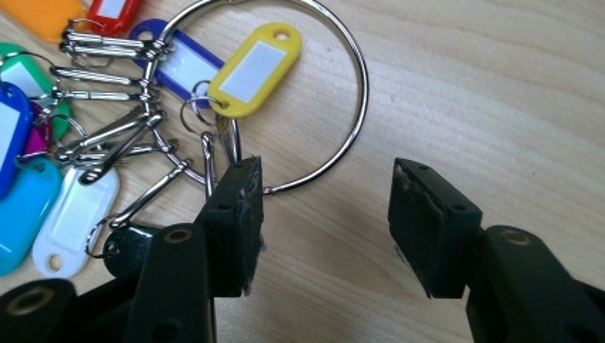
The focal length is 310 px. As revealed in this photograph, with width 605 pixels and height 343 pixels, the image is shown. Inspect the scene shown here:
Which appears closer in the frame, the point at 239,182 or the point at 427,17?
the point at 239,182

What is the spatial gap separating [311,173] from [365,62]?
5.2cm

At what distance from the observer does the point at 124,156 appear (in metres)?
0.122

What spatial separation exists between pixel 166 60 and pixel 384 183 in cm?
10.1

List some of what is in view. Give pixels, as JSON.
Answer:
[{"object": "large steel key ring", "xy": [341, 135]}]

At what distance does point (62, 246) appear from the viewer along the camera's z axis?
0.388 ft

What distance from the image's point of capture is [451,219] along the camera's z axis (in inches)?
2.69

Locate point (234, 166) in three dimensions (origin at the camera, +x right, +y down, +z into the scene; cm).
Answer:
(-2.0, -0.1, 9.4)

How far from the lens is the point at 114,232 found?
0.390 feet

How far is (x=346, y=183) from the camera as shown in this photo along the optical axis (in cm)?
12.5

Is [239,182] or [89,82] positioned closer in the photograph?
[239,182]

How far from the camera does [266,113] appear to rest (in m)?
0.127

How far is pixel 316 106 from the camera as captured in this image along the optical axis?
127 mm

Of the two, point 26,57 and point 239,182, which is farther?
point 26,57

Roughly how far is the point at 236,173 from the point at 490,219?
0.104m

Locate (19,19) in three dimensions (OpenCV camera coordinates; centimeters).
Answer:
(-11.2, -6.0, 12.3)

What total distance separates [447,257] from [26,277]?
148 mm

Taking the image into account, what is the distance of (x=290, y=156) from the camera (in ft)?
0.412
